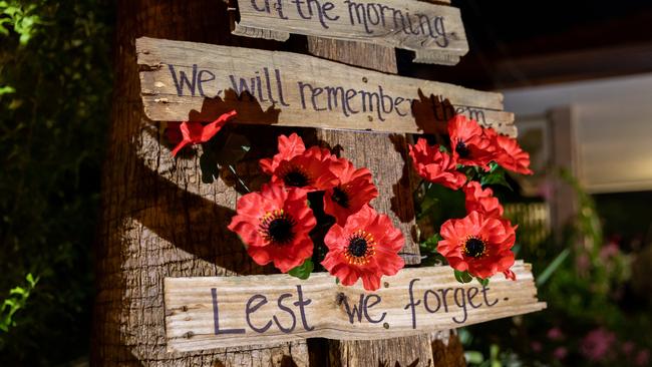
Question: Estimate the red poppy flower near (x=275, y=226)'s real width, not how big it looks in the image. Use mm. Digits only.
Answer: 93

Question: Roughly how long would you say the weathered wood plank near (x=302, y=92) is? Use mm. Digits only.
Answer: 440

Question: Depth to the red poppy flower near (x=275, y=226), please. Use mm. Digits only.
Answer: 1006

